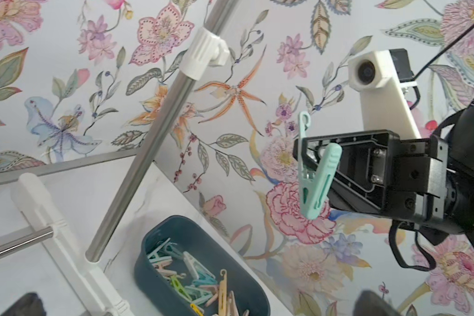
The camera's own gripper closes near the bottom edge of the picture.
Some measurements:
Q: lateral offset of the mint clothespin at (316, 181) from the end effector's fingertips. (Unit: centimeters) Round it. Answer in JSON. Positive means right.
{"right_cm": 8}
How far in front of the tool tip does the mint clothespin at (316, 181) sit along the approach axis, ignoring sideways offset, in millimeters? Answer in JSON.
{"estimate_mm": 127}
